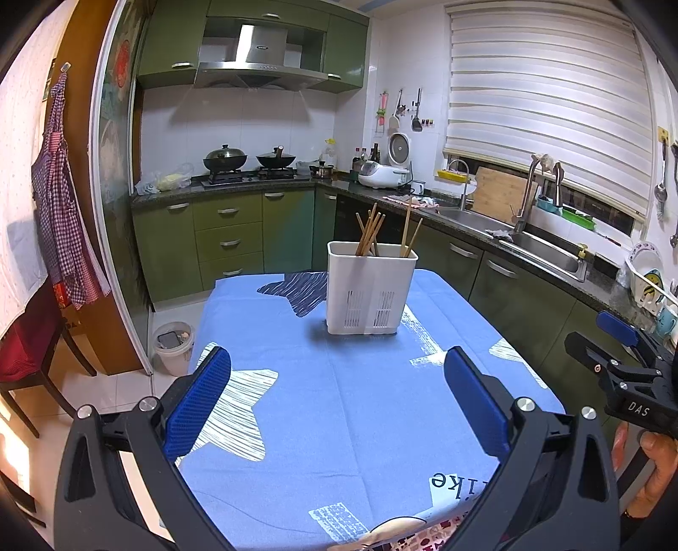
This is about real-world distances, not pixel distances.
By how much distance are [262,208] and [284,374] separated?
1.474m

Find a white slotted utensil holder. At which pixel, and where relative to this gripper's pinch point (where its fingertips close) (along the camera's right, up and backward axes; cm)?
(370, 288), offset (5.6, 1.6, -29.3)

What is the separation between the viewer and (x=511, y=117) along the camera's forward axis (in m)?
1.048

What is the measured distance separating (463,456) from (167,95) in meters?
2.407

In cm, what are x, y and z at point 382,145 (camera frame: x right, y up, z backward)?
(36.4, 104.8, -186.6)

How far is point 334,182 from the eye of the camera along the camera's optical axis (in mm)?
1843

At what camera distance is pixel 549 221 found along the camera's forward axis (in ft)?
3.278

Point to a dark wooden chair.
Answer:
(30, 360)

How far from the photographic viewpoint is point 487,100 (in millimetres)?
1132

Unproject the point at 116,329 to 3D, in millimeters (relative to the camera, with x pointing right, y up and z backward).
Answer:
(-1032, -242, -880)

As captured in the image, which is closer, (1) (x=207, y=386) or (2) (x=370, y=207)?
(1) (x=207, y=386)

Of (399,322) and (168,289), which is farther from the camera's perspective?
(168,289)

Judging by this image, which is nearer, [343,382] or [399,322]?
[343,382]

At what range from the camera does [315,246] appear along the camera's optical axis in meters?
1.989

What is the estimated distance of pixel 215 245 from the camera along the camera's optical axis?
158.0 centimetres

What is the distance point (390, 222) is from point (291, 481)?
1194 mm

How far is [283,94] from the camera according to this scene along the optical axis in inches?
71.00

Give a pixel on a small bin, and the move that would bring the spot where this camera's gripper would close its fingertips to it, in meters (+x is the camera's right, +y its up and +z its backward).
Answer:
(171, 346), offset (-0.820, -0.305, -0.946)

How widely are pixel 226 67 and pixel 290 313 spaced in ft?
5.357

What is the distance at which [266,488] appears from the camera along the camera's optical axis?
21.1 cm

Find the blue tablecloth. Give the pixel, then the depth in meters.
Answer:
(339, 407), 0.329 meters
